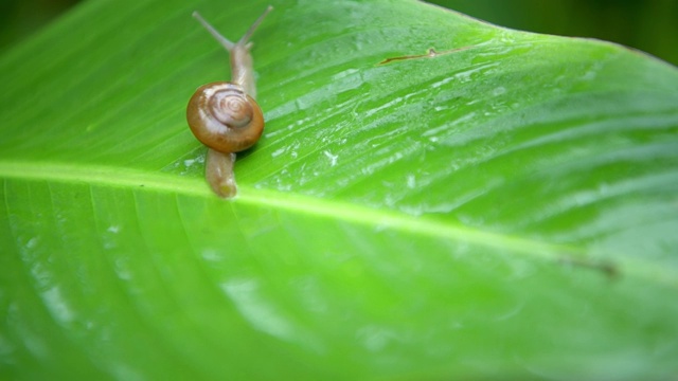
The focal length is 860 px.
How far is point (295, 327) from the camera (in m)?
0.137
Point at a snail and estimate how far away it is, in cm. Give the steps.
Location: (227, 111)
Opposite edges: (218, 194), (269, 5)
Size in pixels = sqrt((269 - 218)**2 + (194 - 5)**2) = 196 px
Real size ~ 3.7 cm
Distance = focal length * real size / size in pixels = 860 * 3.7 / 196 = 16.2 cm
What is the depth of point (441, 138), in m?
0.151
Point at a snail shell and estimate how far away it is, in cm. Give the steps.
Location: (225, 118)
Opposite edges: (191, 97), (259, 138)
Size in pixels = sqrt((259 - 191)**2 + (138 - 97)**2) = 79 px
Real size ~ 1.5 cm
Distance = focal length * real size / size in pixels = 860 * 1.5 / 79 = 16.3 cm
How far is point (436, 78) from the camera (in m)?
0.159
